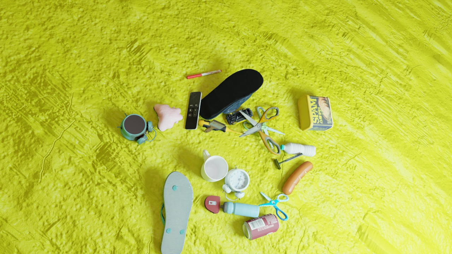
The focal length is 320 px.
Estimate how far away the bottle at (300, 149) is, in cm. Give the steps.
Opposite edges: (280, 147), (315, 151)
Actual span across the line of sight ≈ 13.5 cm
Apparent span = √((315 − 280)² + (151 − 147)²) = 35 px
Distance from the camera = focal length × actual span ÷ apparent span = 320 × 13.5 ÷ 35 = 123.4 cm
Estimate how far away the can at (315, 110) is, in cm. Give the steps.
Opposite edges: (298, 112), (331, 112)
Actual span across the line of sight ≈ 13.0 cm
Apparent span = 331 − 298 = 33 px
Distance from the camera = focal length × actual span ÷ apparent span = 320 × 13.0 ÷ 33 = 126.1 cm
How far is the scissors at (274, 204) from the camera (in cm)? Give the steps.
Opposite edges: (260, 192), (287, 220)
Actual span across the line of sight ≈ 13.5 cm
Apparent span = √((287 − 260)² + (220 − 192)²) = 39 px
Distance from the camera = focal length × actual span ÷ apparent span = 320 × 13.5 ÷ 39 = 110.8 cm
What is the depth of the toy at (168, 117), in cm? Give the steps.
Opposite edges: (154, 106), (182, 118)
Actual span across the line of sight ≈ 10.8 cm
Apparent span = √((182 − 154)² + (118 − 106)²) = 30 px
Distance from the camera = focal length × actual span ÷ apparent span = 320 × 10.8 ÷ 30 = 115.2 cm
